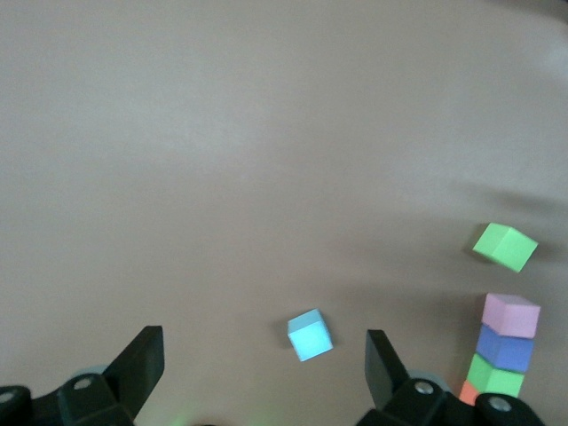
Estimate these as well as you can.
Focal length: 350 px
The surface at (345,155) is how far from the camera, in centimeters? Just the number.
63.8
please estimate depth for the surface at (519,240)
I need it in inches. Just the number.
23.2
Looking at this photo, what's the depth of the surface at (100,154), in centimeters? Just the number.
63.4
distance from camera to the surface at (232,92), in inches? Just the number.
24.5
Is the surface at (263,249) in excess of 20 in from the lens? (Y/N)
Y
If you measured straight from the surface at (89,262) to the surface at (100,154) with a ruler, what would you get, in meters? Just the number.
0.207
